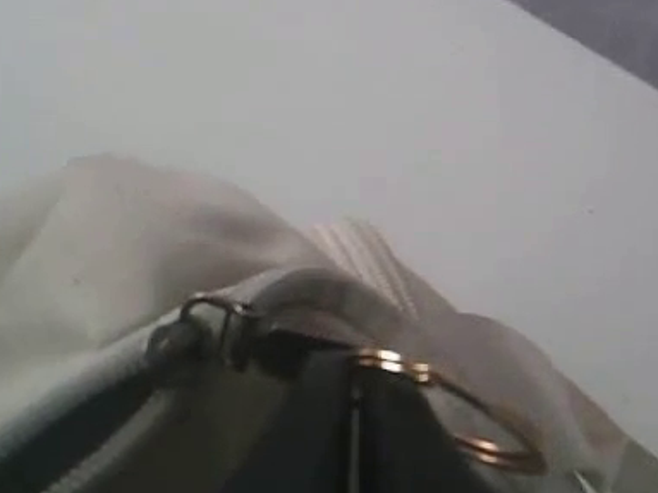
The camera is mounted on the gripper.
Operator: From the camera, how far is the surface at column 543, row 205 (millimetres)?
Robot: 363 mm
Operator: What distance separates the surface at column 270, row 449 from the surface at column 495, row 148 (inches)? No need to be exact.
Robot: 12 in
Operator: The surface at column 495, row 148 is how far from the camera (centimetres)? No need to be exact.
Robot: 38 cm
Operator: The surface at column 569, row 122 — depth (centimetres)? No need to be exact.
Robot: 39 cm
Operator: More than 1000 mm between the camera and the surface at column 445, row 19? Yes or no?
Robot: no
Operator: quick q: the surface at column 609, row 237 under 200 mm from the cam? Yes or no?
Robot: no
